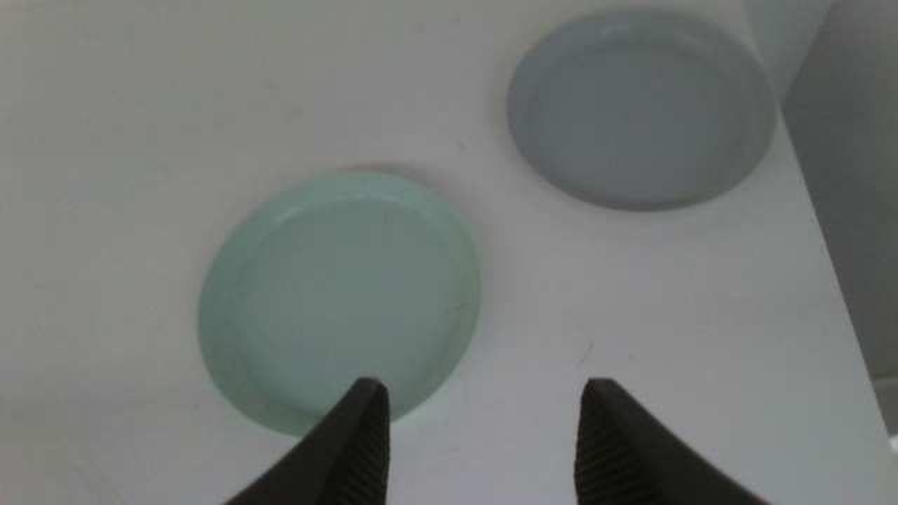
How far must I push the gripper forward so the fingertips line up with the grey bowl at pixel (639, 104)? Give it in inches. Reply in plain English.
Approx. 14.9 in.
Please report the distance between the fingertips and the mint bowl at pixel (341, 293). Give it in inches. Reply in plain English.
roughly 12.6 in
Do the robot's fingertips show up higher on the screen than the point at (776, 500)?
Yes.
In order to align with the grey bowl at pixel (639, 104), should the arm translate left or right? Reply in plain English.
Confirmed: right.
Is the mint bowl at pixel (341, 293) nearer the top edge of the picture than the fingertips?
Yes.
